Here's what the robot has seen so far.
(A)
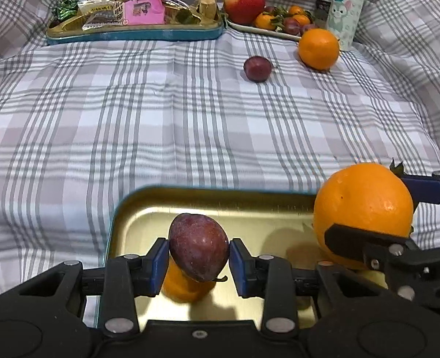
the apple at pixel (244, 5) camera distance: 412 millimetres
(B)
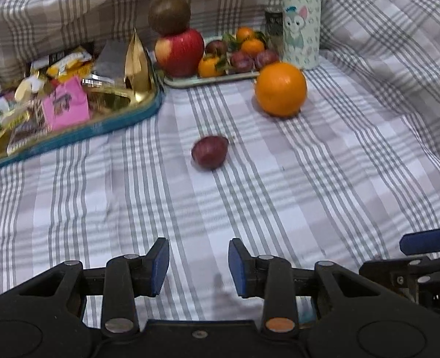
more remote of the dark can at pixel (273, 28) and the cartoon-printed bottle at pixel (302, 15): the dark can
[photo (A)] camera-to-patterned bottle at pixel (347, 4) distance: 402 millimetres
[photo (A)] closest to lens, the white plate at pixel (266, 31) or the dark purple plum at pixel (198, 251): the dark purple plum
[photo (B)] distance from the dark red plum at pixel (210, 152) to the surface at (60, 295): 233 millimetres
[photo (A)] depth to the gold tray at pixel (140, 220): 238 millimetres
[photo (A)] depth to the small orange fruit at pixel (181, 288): 190 millimetres
